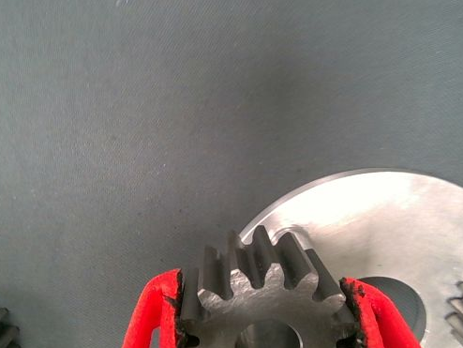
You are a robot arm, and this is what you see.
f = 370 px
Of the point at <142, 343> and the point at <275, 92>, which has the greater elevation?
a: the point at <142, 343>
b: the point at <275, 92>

a

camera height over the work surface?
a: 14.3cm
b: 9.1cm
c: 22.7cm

a

